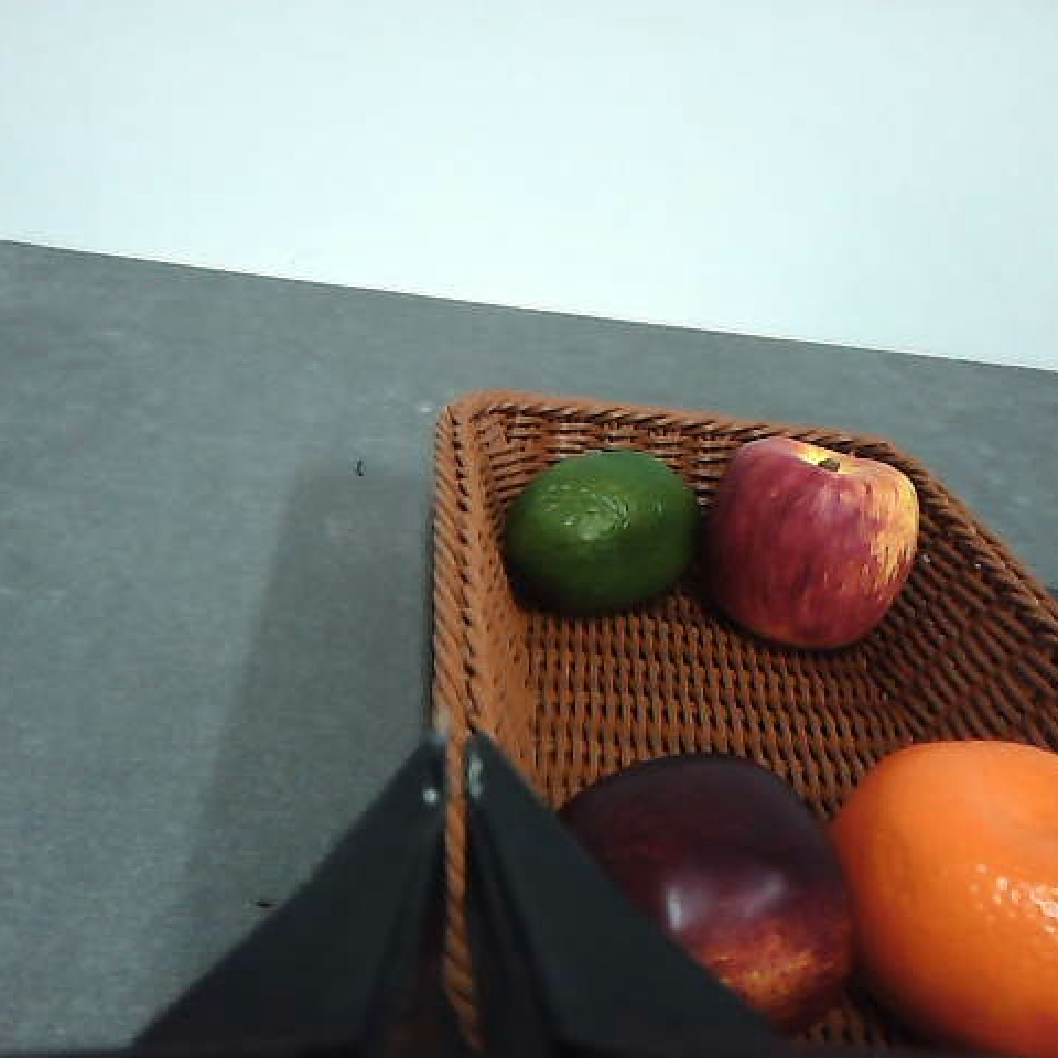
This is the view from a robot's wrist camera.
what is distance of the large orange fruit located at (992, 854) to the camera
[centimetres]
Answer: The z-distance from the camera to the large orange fruit located at (992, 854) is 21.4 centimetres.
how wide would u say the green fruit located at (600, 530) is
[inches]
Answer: Measured across, the green fruit located at (600, 530) comes to 2.9 inches.
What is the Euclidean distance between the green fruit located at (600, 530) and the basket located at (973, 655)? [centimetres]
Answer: The Euclidean distance from the green fruit located at (600, 530) to the basket located at (973, 655) measures 12.8 centimetres.
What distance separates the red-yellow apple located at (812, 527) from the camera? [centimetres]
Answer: The z-distance from the camera to the red-yellow apple located at (812, 527) is 33.5 centimetres.
